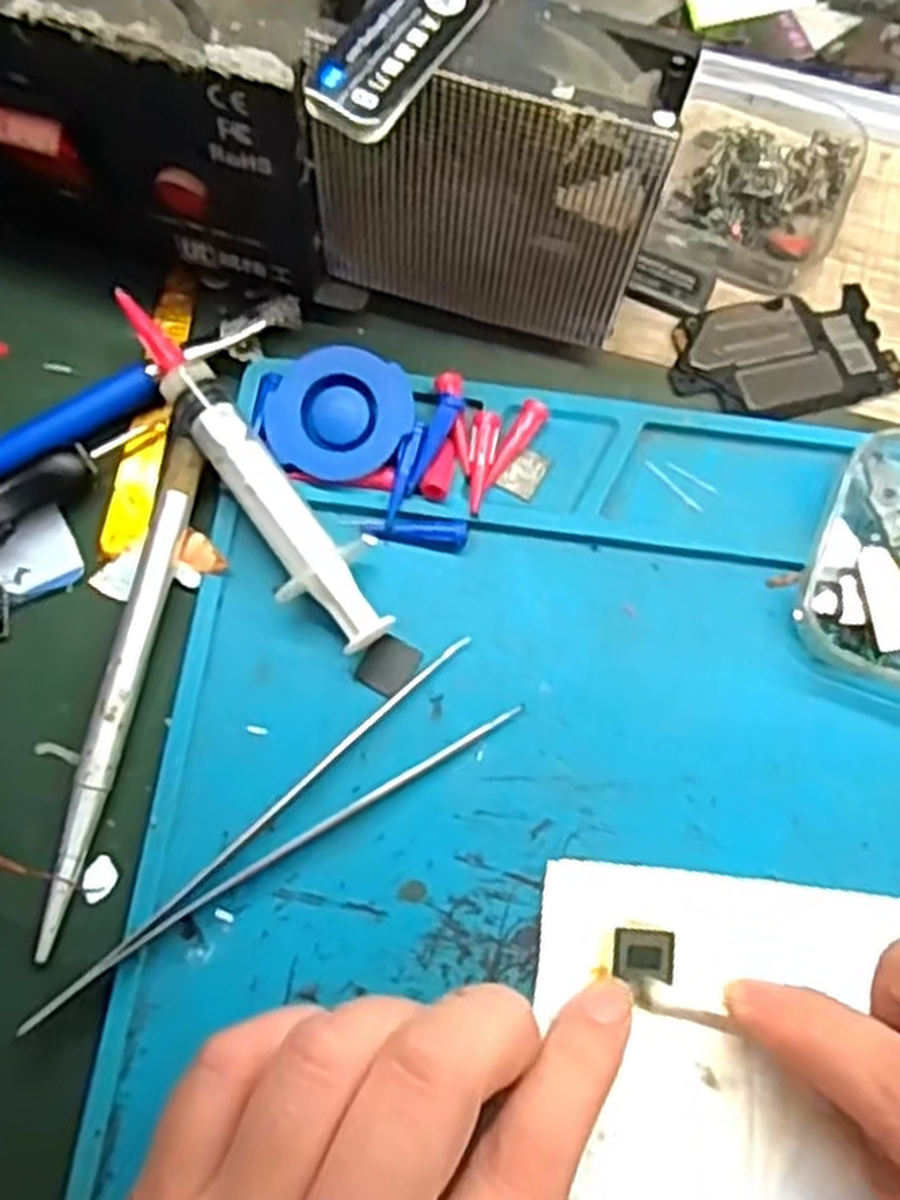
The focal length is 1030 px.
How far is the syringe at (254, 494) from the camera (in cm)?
26.2
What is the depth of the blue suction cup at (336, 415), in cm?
26.8
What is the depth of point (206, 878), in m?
0.237
